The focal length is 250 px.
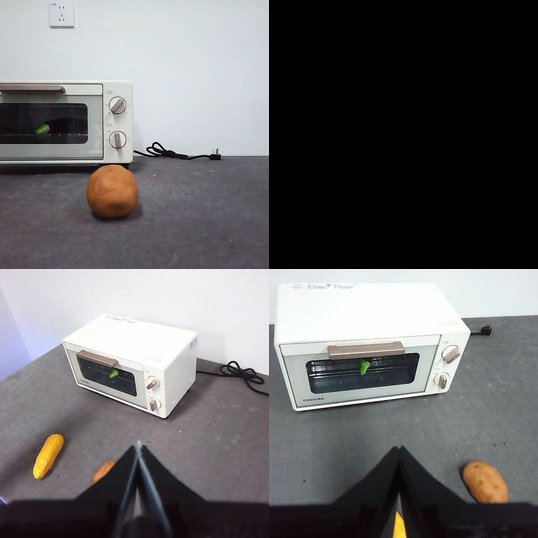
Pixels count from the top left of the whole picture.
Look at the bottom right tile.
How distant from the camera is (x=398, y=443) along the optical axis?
0.553 meters

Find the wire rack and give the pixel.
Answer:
(335, 368)

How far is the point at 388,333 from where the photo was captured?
1.503ft

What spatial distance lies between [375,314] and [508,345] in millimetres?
551

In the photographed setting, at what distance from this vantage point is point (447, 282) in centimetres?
83.6

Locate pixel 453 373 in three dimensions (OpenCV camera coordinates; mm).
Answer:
(115, -70, 585)

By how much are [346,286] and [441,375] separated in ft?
0.937

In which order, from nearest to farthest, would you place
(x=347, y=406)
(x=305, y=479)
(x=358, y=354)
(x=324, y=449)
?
(x=358, y=354) < (x=305, y=479) < (x=324, y=449) < (x=347, y=406)

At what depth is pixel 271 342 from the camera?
0.714 meters

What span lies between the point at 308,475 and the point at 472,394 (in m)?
0.447

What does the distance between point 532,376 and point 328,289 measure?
61.5cm

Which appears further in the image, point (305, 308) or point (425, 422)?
point (425, 422)

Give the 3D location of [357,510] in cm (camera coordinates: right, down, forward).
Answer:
(-1.0, 2.3, 5.5)

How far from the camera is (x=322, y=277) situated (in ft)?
2.358

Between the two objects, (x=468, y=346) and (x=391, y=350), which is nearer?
(x=391, y=350)

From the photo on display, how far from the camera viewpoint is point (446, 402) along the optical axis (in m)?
0.653

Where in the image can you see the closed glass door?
[361, 376]

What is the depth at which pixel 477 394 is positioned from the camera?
27.18 inches

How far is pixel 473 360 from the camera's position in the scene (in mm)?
787
